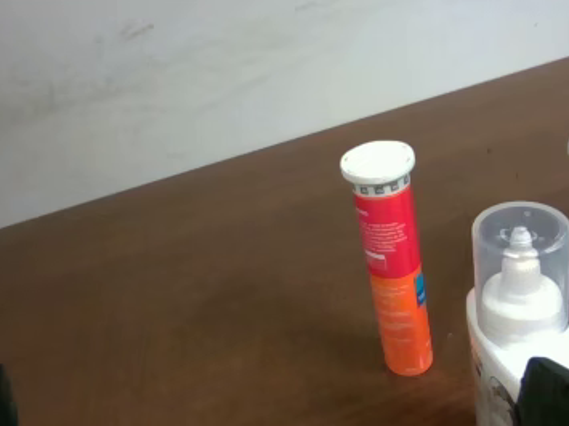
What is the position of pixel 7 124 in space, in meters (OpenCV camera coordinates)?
(-0.307, -0.098, 0.564)

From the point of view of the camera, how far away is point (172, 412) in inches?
12.73

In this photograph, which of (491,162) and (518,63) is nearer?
(491,162)

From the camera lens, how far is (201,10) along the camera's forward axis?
1.798 ft

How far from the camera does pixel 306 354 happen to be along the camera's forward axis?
0.338 m

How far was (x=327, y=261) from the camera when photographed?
415 mm

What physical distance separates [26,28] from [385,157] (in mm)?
451

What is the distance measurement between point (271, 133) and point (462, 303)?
349mm

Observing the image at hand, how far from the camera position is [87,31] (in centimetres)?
53.6

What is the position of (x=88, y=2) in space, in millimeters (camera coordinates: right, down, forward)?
(-201, -217, 524)

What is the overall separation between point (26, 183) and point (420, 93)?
0.483 meters

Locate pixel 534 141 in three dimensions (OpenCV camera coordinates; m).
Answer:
(0.236, -0.068, 0.495)

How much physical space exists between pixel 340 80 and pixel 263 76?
0.302 ft

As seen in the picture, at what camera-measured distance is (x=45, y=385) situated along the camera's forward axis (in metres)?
0.372

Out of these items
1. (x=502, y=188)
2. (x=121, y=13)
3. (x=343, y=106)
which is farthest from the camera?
(x=343, y=106)

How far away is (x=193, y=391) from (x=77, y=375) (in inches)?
3.85

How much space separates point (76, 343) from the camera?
1.327 feet

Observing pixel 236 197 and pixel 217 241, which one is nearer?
pixel 217 241

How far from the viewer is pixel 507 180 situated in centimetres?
45.2

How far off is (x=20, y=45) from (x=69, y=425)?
39.3 centimetres

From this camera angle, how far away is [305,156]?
0.589 m

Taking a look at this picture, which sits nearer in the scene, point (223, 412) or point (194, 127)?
point (223, 412)

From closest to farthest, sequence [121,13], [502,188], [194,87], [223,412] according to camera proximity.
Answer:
[223,412], [502,188], [121,13], [194,87]
